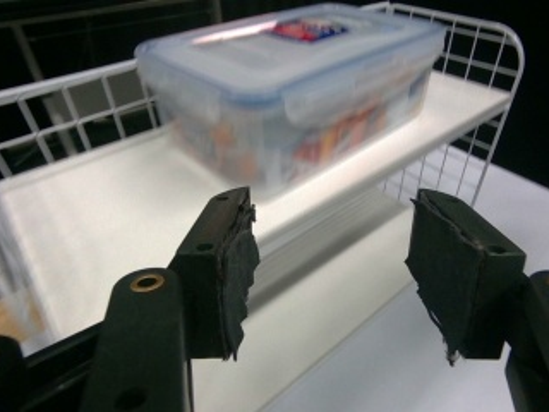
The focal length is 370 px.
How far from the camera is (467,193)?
1.769ft

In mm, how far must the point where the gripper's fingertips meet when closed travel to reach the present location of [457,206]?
37

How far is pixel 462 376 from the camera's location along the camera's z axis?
0.332 m

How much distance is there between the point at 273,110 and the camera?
180 millimetres

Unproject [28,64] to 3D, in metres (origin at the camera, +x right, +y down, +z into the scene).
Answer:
(-0.883, -0.510, 1.391)

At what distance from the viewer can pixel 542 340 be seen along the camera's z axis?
0.194 feet

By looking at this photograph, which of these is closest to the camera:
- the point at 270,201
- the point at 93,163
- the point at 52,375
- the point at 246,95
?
the point at 52,375

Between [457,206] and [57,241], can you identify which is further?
[57,241]

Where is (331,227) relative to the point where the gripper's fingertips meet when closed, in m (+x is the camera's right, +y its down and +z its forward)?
(0.056, 0.020, 0.355)

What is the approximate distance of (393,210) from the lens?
491 millimetres

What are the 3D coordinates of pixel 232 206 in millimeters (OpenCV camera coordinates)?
(-11, 0, 96)

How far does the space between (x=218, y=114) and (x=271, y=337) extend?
9.36 inches

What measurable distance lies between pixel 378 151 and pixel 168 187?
14.3cm

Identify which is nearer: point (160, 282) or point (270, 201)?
point (160, 282)

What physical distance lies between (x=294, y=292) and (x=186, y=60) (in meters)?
0.261

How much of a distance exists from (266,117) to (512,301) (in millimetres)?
136

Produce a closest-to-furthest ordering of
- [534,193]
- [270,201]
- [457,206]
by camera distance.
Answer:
[457,206] → [270,201] → [534,193]

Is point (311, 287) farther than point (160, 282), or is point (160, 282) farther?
point (311, 287)

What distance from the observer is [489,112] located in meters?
0.315

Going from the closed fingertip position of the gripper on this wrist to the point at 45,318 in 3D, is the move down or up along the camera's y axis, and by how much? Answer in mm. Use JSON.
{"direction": "down", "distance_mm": 41}

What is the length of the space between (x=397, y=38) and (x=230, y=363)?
0.972ft

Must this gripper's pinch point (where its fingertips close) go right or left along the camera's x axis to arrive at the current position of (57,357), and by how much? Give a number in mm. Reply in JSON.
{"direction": "left", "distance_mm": 54}

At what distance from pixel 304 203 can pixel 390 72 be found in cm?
10.1

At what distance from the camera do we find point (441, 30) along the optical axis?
9.85 inches

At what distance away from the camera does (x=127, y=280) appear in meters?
0.073

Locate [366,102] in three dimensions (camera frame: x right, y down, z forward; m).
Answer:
(0.058, -0.066, 0.232)

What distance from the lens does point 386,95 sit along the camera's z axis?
0.245 meters
